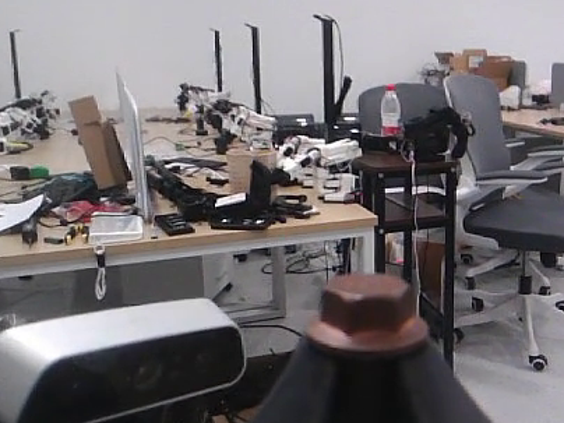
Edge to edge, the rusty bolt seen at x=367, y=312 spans 1.6 cm.
